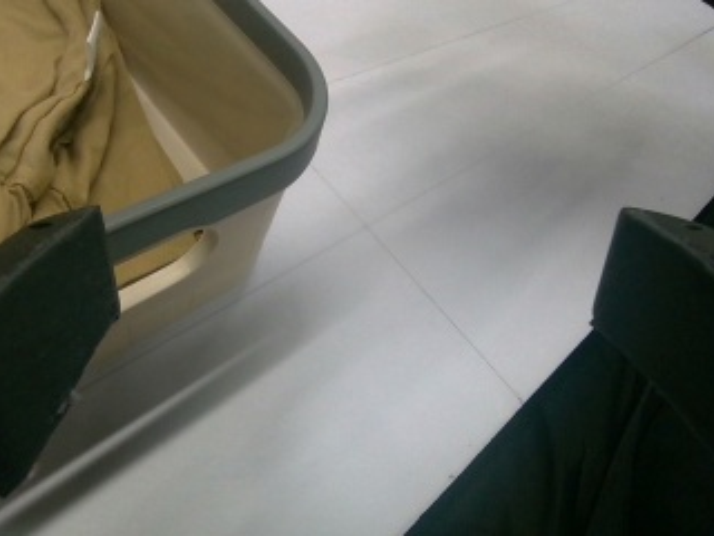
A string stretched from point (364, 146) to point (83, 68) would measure 141 mm.
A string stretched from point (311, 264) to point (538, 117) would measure 213 mm.
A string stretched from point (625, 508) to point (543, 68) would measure 299 mm.
